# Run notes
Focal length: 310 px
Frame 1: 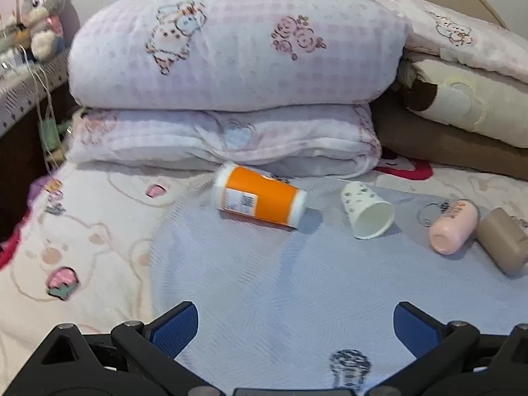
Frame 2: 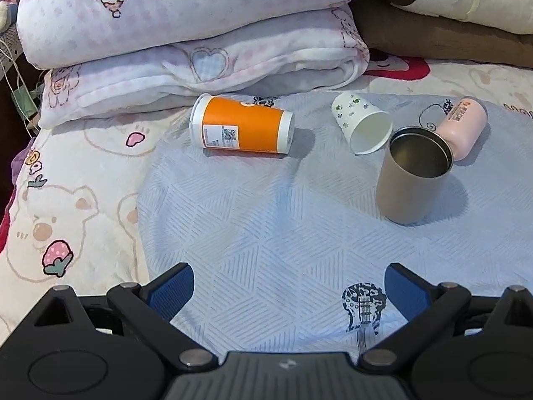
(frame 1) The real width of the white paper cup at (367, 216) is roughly 2.6 inches.
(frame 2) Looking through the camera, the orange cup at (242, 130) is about 16.3 inches away.
